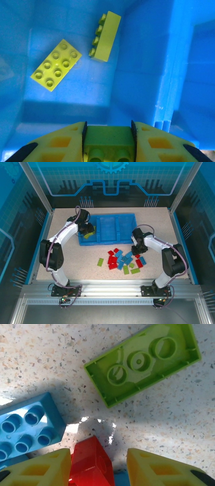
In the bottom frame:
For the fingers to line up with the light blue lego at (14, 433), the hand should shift six centimetres to the left.
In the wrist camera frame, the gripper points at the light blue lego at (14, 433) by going up.
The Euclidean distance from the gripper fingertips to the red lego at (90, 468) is one centimetre.
